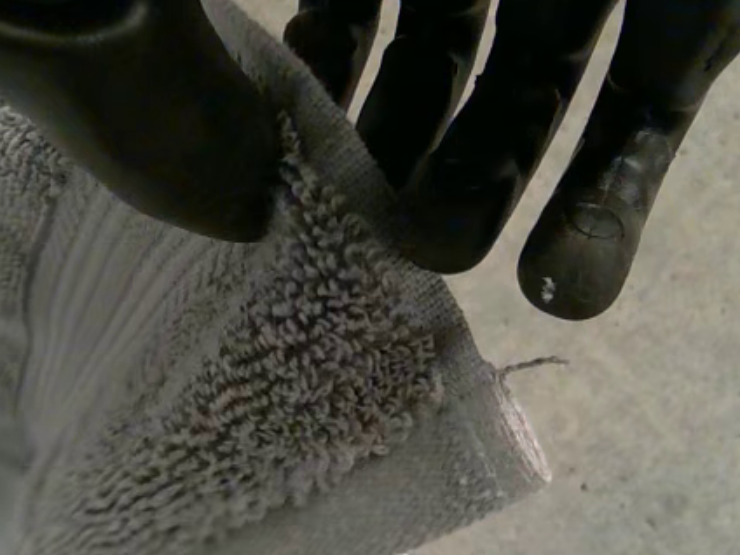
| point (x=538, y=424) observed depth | 71.4 centimeters. |
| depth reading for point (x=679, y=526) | 68.7 centimeters. |
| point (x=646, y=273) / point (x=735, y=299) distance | 8.4 centimeters. |
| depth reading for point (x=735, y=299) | 65.6 centimeters. |
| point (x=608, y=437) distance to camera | 69.7 centimeters. |
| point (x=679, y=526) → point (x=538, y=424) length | 17.2 centimeters. |
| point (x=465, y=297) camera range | 72.3 centimeters. |
